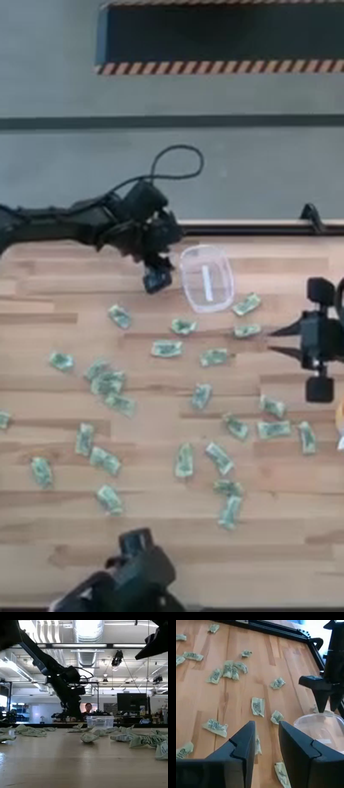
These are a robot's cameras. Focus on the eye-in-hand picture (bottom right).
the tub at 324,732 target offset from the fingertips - 0.169 m to the right / 0.154 m down / 0.250 m forward.
